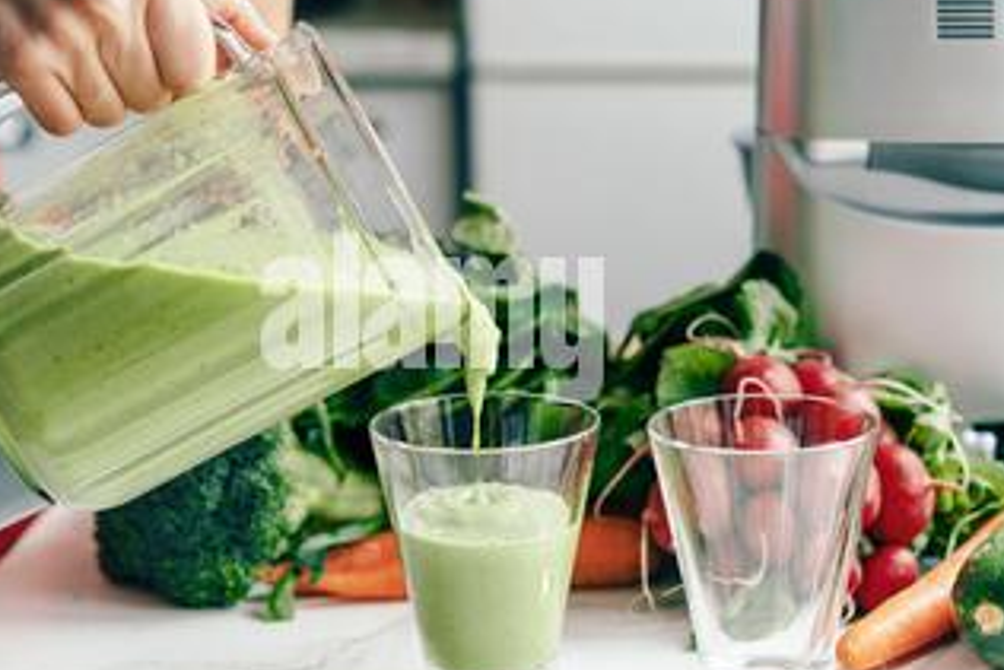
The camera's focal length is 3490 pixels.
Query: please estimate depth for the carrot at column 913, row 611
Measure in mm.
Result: 1399 mm.
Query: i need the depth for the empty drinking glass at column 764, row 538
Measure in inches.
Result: 52.6 in.
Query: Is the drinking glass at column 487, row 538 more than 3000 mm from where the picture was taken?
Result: No.
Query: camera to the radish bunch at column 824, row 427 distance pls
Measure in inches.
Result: 55.0 in.
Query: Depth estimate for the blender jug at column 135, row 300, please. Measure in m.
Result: 1.261 m.
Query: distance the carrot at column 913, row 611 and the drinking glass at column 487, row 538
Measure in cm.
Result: 18.1 cm.
